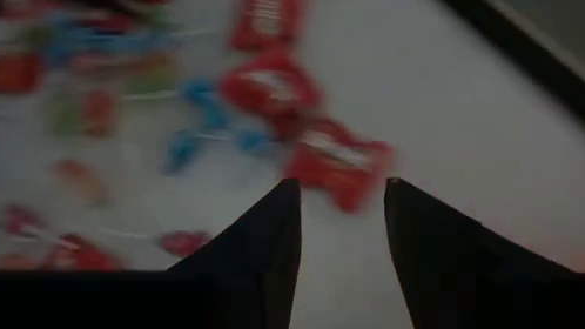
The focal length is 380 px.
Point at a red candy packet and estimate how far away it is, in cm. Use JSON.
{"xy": [268, 86], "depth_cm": 33.3}
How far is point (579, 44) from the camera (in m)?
1.229
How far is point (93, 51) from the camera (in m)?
0.393
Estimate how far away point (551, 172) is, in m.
0.292
